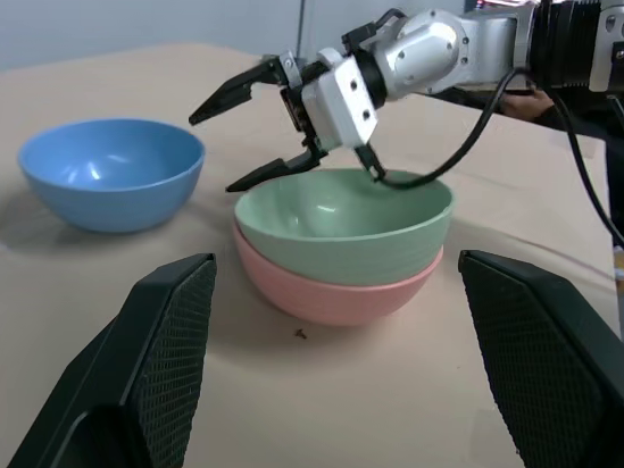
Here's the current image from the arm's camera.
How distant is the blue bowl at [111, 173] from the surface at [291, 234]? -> 18.0 centimeters.
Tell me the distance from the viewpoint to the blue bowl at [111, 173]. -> 39.3 centimeters.
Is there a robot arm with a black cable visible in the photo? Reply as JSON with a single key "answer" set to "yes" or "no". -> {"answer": "yes"}
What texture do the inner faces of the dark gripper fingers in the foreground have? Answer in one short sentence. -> They have a fine, grid-like ridged texture.
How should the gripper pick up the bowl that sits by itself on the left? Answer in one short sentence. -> Pinch its rim gently with one finger inside and one outside, then lift it straight up while keeping it level.
